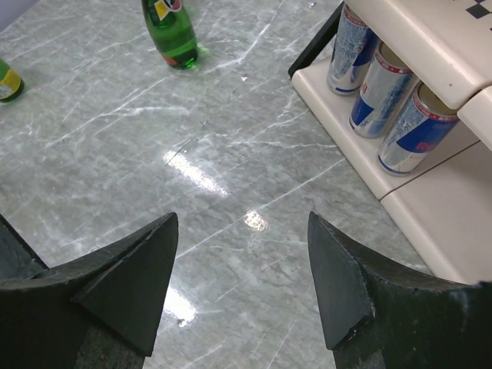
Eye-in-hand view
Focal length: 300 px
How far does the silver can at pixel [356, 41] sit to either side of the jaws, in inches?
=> Right by 5.0 inches.
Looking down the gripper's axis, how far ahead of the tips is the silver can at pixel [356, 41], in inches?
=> Approx. 10.8 inches.
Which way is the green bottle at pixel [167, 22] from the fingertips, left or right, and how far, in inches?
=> Left by 4.8 inches.
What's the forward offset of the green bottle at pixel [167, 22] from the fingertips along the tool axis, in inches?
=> Approx. 15.1 inches.
